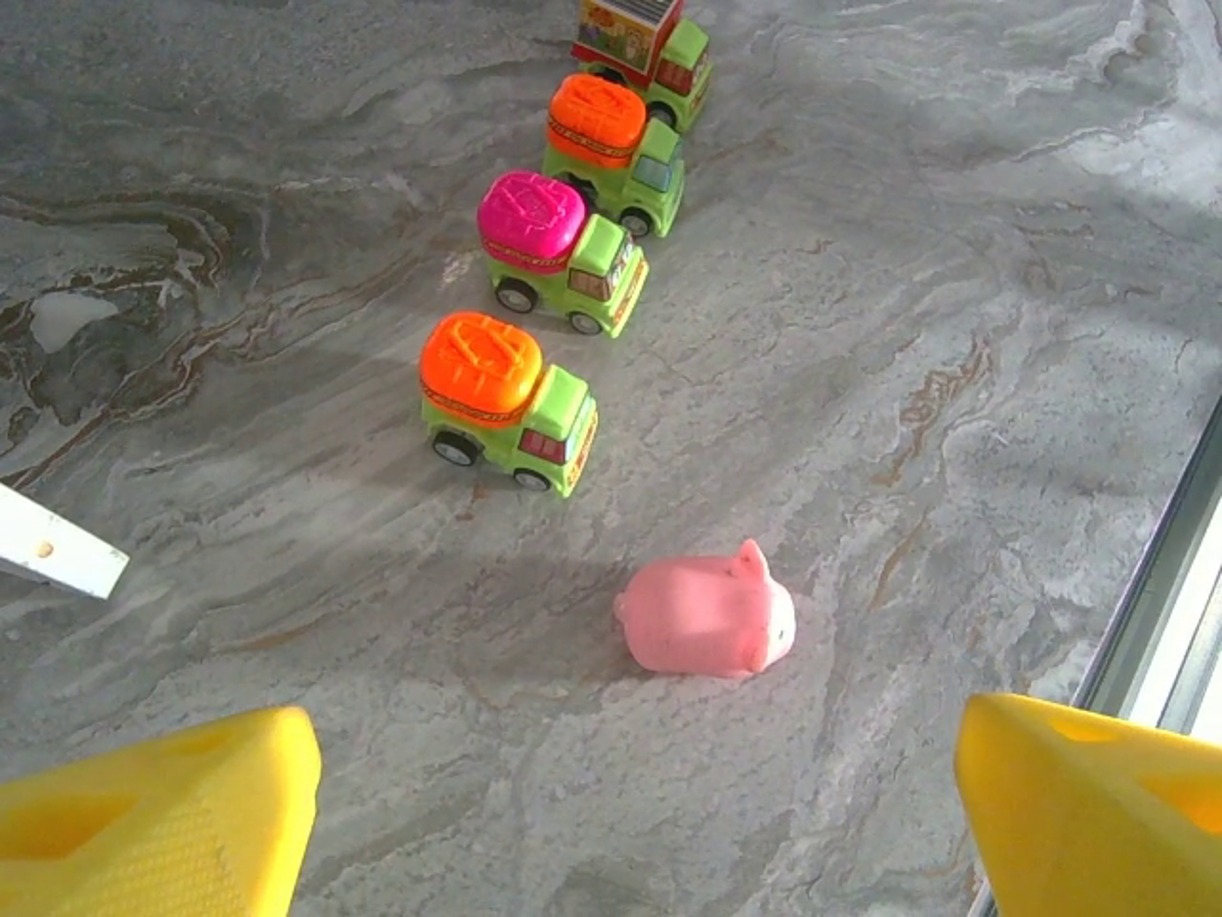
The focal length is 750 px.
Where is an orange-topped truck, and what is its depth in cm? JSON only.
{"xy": [510, 409], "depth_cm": 18.9}
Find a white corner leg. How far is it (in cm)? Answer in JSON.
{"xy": [44, 549], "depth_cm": 15.3}
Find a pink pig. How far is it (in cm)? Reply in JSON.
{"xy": [697, 616], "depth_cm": 18.3}
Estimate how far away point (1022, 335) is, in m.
0.27
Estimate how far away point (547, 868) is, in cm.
17.9
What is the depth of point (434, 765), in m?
0.18
